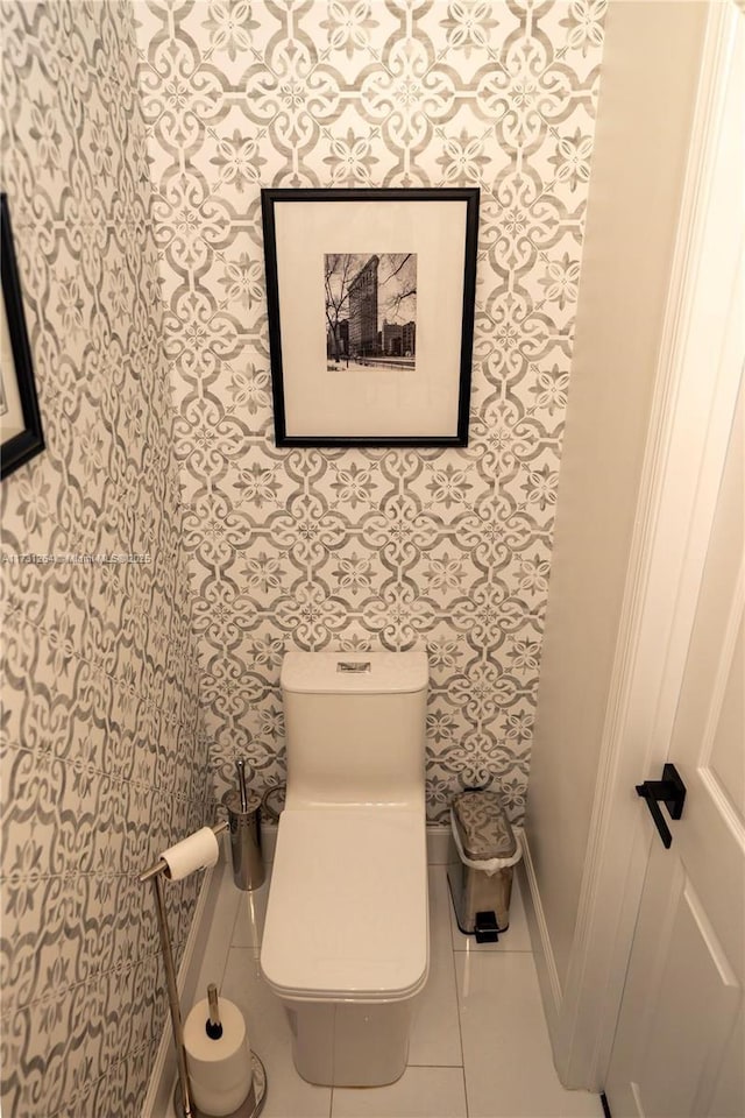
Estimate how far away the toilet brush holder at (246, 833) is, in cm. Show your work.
Edge pixels: (237, 759), (256, 891)
Real size ~ 38.6 cm
Size in pixels = sqrt((256 - 237)**2 + (891 - 759)**2) = 133 px
Focal length ~ 780 px
Depth = focal length * real size / size in pixels = 780 * 38.6 / 133 = 226.4 cm
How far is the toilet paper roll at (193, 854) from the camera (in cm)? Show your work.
Edge pixels: (165, 872), (218, 842)
Real size ~ 11.3 cm
Size in pixels = sqrt((218 - 165)**2 + (872 - 842)**2) = 61 px
Depth = focal length * real size / size in pixels = 780 * 11.3 / 61 = 144.5 cm
